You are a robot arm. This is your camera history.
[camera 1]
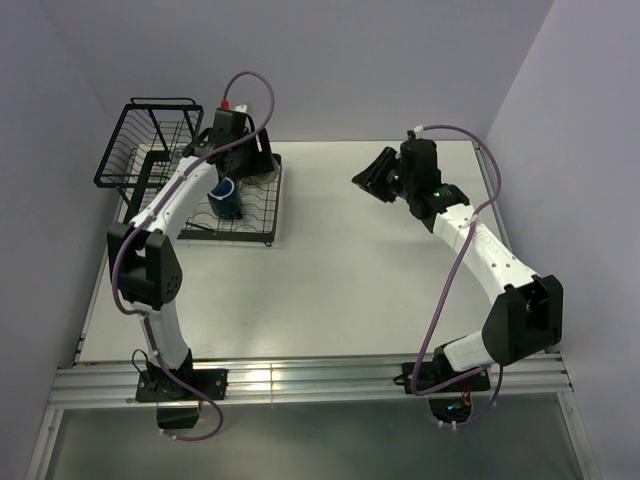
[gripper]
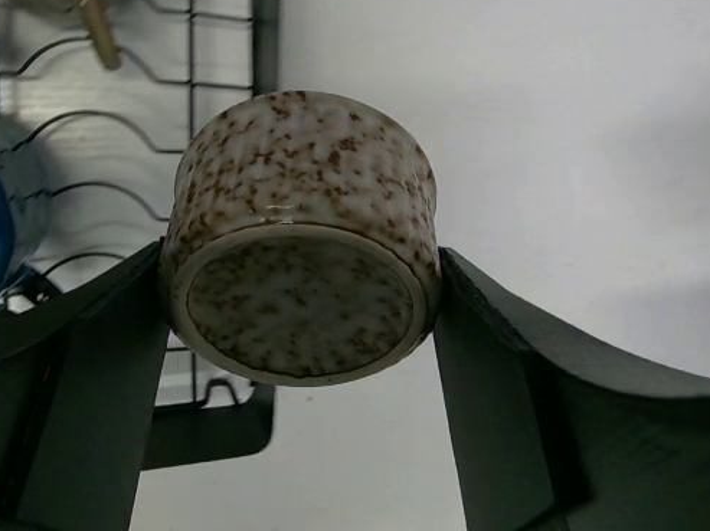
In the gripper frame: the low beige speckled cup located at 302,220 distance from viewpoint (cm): 11
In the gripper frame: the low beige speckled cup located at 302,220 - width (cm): 6
